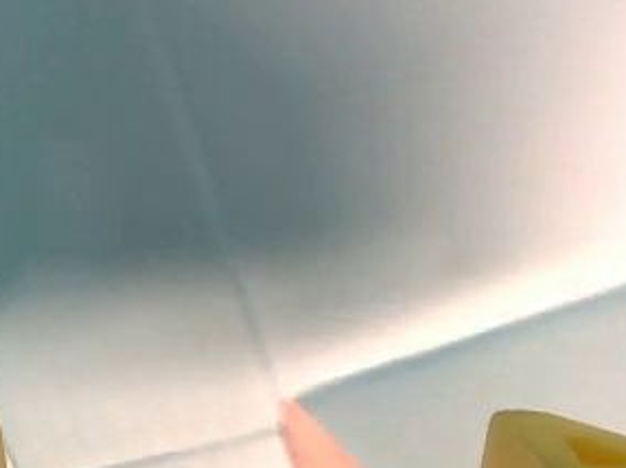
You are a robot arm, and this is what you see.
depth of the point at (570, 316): 13 cm.
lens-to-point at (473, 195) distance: 12 cm.
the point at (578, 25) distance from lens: 11 cm.
